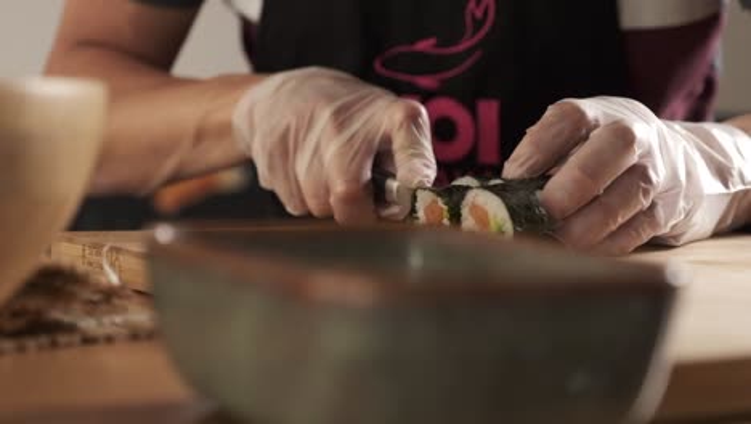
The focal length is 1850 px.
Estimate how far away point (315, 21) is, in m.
1.464
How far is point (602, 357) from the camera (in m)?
0.635
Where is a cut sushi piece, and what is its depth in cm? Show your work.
Location: (506, 209)
Opposite edges: (461, 209), (549, 216)
Apparent size = √((549 − 461)² + (216 − 209)²) = 88 px
Actual size ≈ 5.0 cm
Distance from the camera = focal length × actual size ÷ apparent size = 1850 × 5.0 ÷ 88 = 105.1 cm
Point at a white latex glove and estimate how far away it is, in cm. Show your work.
Location: (332, 142)
Opposite edges: (233, 119), (435, 164)
Apparent size = √((435 − 233)² + (164 − 119)²) = 207 px
Actual size ≈ 13.7 cm
Distance from the camera = focal length × actual size ÷ apparent size = 1850 × 13.7 ÷ 207 = 122.4 cm
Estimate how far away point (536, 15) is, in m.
1.406
